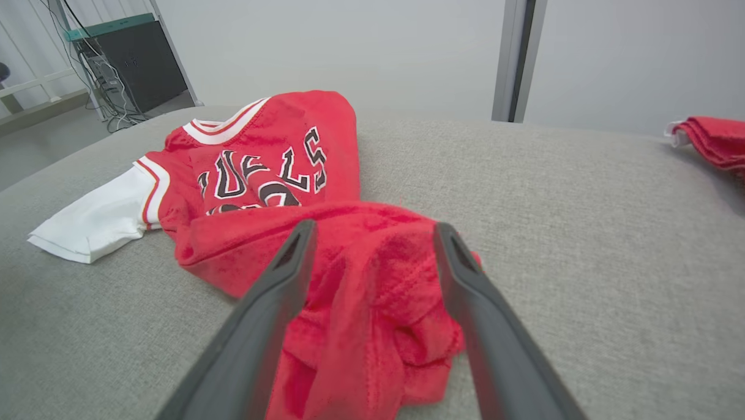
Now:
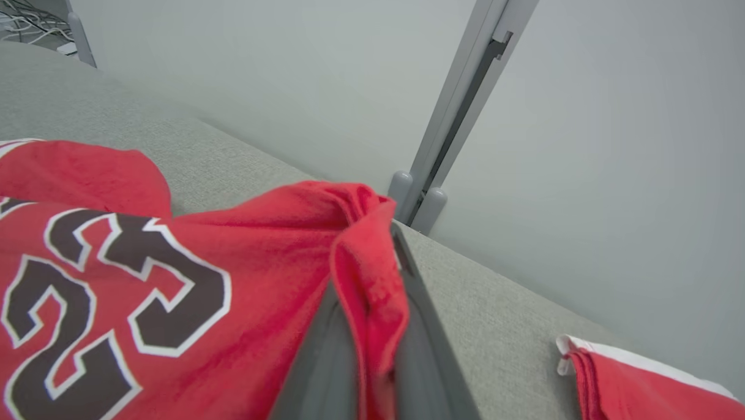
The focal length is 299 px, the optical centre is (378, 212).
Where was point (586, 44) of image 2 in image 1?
out of view
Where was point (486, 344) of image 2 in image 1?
[609, 145]
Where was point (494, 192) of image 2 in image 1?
[571, 108]
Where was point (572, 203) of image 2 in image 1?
[647, 89]
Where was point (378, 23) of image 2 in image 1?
[436, 12]
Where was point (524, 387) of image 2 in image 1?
[650, 156]
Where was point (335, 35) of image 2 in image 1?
[404, 36]
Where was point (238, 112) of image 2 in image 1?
hidden
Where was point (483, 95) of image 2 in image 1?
[535, 31]
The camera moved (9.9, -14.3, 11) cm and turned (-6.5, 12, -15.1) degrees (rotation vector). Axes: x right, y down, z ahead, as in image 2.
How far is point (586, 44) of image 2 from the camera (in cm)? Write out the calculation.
Same point in image 1: out of view, so can't triangulate
Depth by eye ≈ 34.1 cm
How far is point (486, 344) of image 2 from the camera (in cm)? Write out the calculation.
Same point in image 1: (609, 145)
Lens distortion: small
Corrected for the turn = (609, 145) rotated by (6.5, -12, 15.1) degrees = (538, 169)
Disparity in y = 169 - 344 = -175 px
Pixels from centre = 169 - 212 = -43 px
Depth = (focal length * move down - pixels from centre * move ahead) / disparity = (299 * (-14.3) - (-43) * 11) / (-175) = (-4275.7 - (-473)) / (-175) = -3802.7 / (-175) = 21.7 cm
